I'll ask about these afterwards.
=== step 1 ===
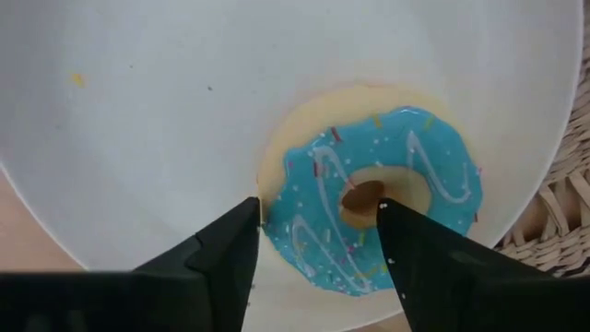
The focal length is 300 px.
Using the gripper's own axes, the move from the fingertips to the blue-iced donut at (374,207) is 0.7 inches to the right, 0.1 inches up and 0.0 inches back.
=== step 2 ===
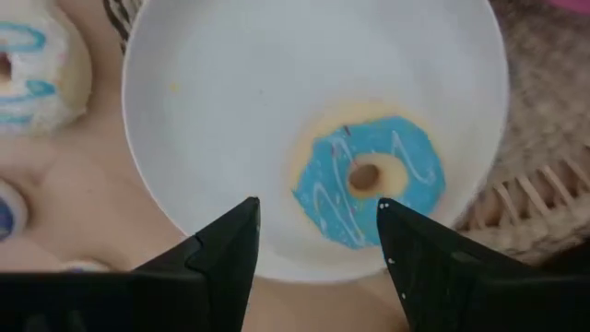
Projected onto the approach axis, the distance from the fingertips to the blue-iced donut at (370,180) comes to 1.9 inches.
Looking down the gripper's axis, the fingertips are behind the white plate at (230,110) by 3.0 inches.
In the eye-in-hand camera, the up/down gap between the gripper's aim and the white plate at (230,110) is 1.0 inches up.
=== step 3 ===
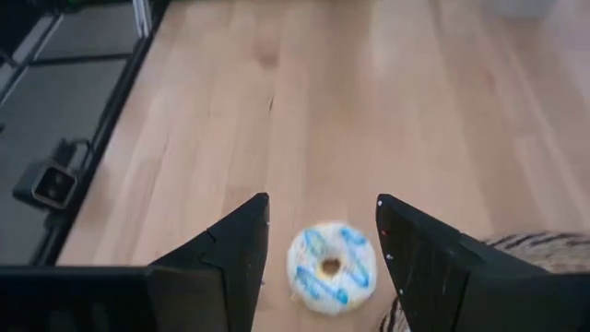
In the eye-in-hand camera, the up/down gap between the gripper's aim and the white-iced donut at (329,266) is 4.9 inches down.
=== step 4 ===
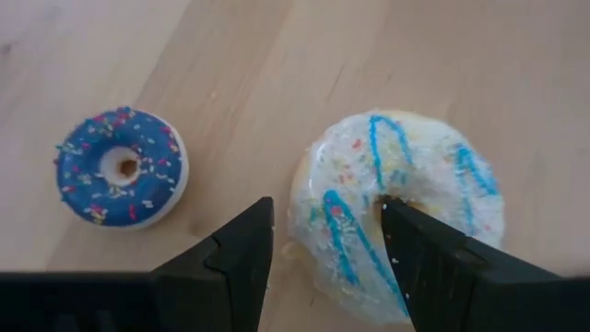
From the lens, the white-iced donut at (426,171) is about 4.5 inches away.
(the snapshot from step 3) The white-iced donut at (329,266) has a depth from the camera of 10.6 inches.
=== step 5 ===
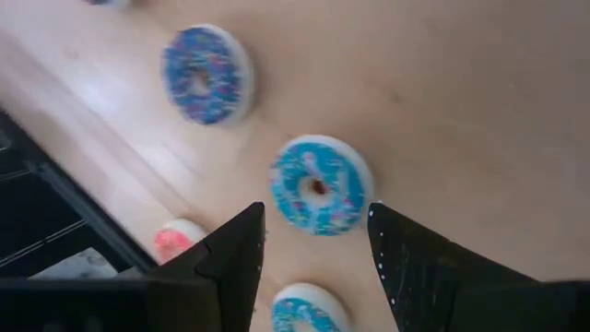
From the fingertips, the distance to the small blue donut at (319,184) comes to 1.0 inches.
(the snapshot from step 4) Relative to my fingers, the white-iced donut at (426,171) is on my right.
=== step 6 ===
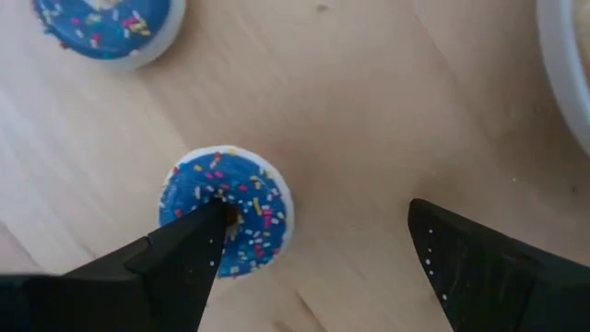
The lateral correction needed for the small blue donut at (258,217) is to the left.
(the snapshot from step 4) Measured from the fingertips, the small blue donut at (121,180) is 3.1 inches away.
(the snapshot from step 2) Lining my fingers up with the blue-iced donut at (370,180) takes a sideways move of 1.1 inches to the right.
